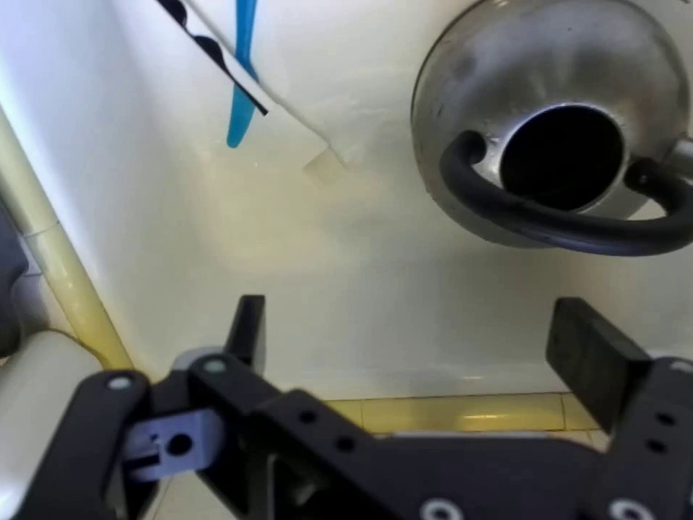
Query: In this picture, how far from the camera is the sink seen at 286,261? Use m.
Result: 0.545 m
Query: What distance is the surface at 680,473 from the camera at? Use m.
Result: 0.082 m
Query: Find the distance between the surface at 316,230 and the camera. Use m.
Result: 0.532 m
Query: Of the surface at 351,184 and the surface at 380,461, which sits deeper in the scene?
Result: the surface at 351,184
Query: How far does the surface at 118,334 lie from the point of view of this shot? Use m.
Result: 0.434 m
